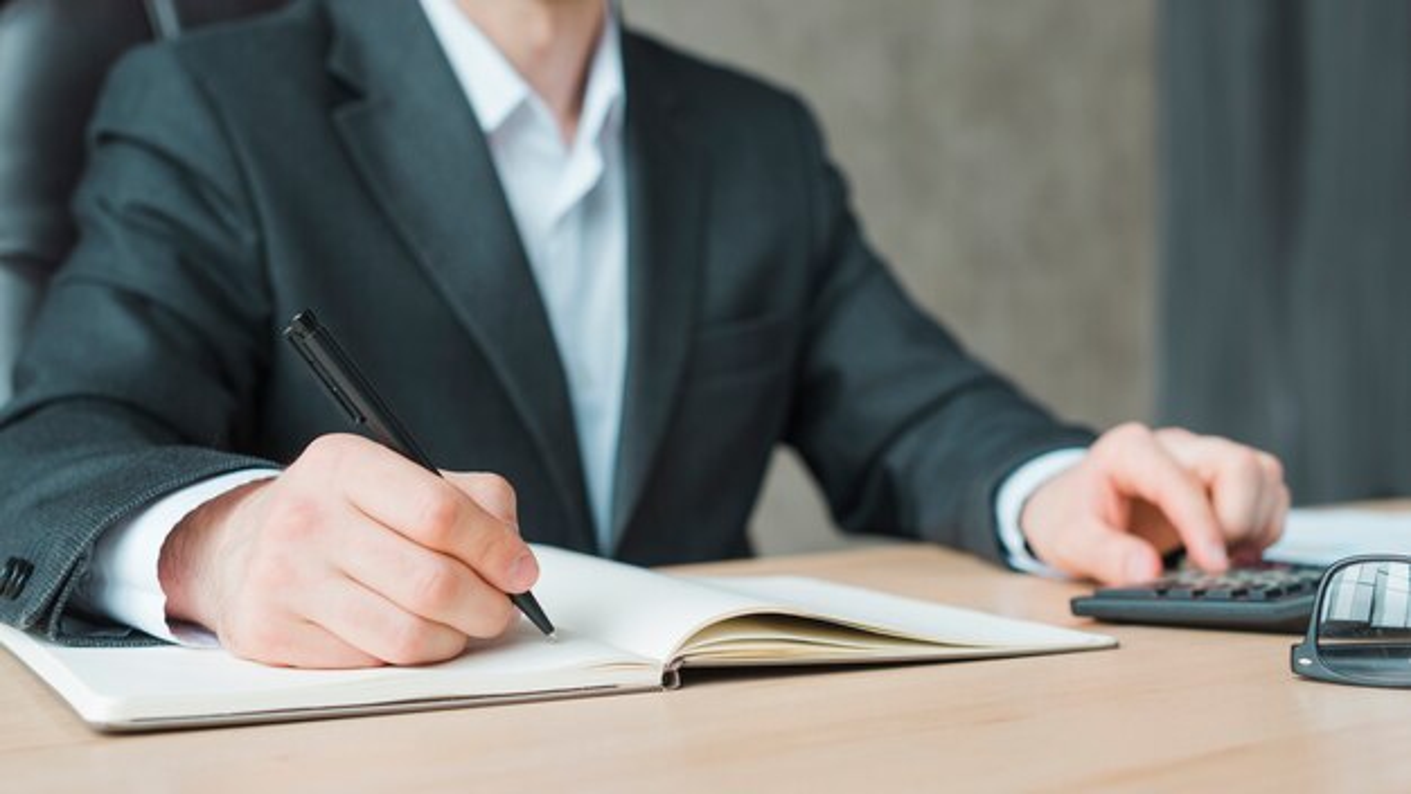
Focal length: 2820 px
The range from the camera to the black pen at (373, 416) is 93.1 centimetres.
The black pen at (373, 416) measures 1.2 centimetres across.
From one end to the other, the black pen at (373, 416) is roughly 13.4 centimetres.
The range from the camera to the black calculator at (1213, 598) is 102.1 centimetres.
As the crow flies, the black pen at (373, 416) to the black calculator at (1213, 598) is 31.5 centimetres.
